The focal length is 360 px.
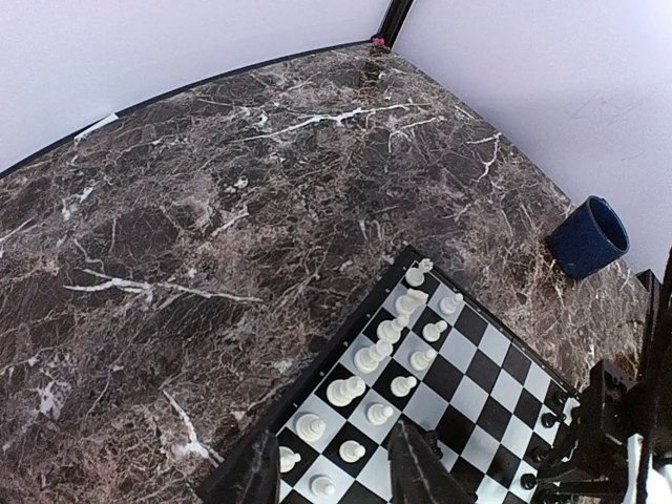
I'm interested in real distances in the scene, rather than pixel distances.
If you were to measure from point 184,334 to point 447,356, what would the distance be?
21.7 cm

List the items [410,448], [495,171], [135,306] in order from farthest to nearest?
1. [495,171]
2. [135,306]
3. [410,448]

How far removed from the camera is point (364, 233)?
0.356 meters

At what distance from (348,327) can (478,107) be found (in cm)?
56.8

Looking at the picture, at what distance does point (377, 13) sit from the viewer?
60.8 cm

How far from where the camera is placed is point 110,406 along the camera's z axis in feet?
0.700

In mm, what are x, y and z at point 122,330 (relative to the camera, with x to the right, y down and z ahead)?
(-159, 59, 245)

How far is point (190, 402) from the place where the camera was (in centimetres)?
23.4

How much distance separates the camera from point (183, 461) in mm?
210

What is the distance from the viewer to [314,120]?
0.429 m

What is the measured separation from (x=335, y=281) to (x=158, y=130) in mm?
257

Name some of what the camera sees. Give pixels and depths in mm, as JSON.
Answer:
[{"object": "white rows", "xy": [368, 359], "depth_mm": 261}]

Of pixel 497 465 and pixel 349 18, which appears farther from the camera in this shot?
pixel 349 18

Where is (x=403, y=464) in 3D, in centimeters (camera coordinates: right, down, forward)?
(1.8, 4.9, 7.2)

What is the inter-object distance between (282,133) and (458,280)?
255mm

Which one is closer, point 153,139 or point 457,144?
point 153,139

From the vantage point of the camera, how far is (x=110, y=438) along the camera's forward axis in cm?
20.1

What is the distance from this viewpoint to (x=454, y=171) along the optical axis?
0.454m
